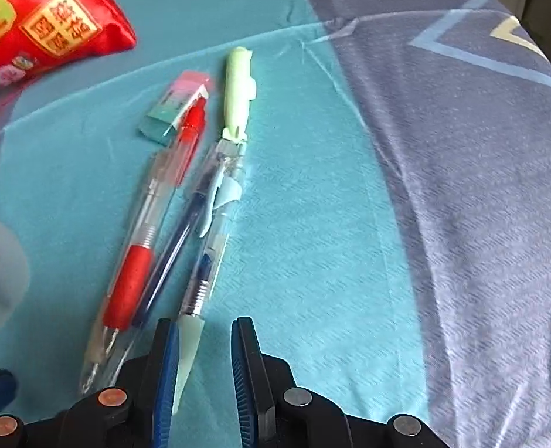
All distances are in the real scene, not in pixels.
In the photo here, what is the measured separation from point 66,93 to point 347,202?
217 mm

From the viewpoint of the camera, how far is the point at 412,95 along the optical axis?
17.3cm

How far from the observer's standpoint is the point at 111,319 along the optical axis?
137 millimetres

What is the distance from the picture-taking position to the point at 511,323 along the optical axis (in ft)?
0.40

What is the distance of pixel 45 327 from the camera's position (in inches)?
5.88

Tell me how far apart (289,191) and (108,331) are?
0.331 ft

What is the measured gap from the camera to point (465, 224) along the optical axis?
0.14 m

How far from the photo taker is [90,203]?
0.18 metres

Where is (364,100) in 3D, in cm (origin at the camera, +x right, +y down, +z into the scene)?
(4.8, -6.3, 17.6)

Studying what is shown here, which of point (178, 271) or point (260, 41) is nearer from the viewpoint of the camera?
point (178, 271)

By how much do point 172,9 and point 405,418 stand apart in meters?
0.30

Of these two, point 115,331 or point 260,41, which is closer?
point 115,331

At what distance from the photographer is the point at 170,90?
0.19m

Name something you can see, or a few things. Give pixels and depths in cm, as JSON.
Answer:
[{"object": "red printed pouch", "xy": [17, 4], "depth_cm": 16.9}, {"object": "red-grip pen", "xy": [128, 286], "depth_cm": 14.2}, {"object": "eraser", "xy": [172, 110], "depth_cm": 18.2}, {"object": "pale green-grip pen", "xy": [210, 257], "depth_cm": 15.0}, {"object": "green highlighter", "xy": [238, 87], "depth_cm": 18.2}, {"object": "grey cloth", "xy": [474, 186], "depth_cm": 14.8}]

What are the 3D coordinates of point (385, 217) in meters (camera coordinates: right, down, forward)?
(0.047, -0.003, 0.149)

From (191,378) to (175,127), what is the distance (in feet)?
0.41

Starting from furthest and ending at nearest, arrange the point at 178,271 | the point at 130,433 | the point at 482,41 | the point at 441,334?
1. the point at 482,41
2. the point at 178,271
3. the point at 441,334
4. the point at 130,433

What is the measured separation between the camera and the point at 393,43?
0.19 metres
